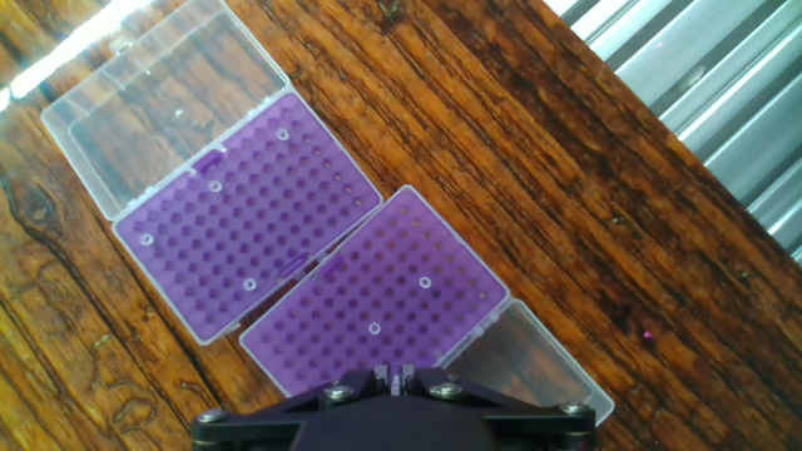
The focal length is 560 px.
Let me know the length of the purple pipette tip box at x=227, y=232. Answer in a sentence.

In the real world, the longest dimension of the purple pipette tip box at x=227, y=232 is about 0.118 meters.

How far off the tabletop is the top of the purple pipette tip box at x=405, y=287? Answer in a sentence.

The top of the purple pipette tip box at x=405, y=287 is 0.046 meters above the tabletop.

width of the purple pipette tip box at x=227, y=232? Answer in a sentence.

The purple pipette tip box at x=227, y=232 is roughly 0.080 meters across.

